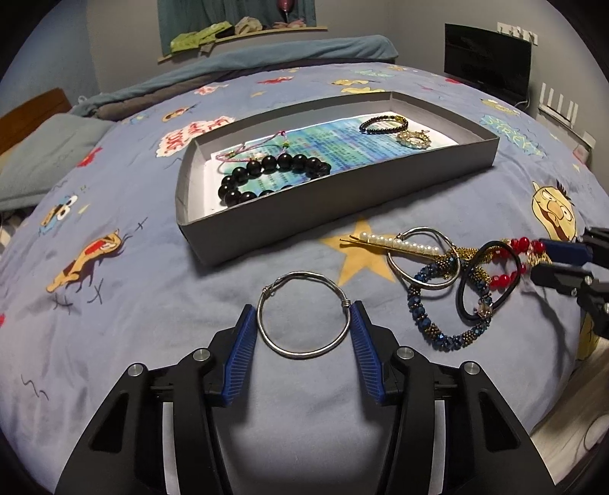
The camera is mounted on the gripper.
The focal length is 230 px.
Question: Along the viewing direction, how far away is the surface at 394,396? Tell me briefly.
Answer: The depth is 6 cm.

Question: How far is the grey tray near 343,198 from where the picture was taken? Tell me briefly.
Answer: Roughly 14 cm from the viewpoint.

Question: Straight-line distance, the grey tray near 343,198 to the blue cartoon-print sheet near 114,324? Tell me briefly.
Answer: My estimate is 17 cm.

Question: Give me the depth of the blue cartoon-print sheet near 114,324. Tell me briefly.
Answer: Estimated at 11 cm.

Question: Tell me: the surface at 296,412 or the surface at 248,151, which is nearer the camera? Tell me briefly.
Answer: The surface at 296,412 sits closer.

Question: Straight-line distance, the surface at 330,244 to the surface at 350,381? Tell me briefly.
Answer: Approximately 8 cm.

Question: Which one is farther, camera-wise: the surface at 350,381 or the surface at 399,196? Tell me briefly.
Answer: The surface at 399,196.

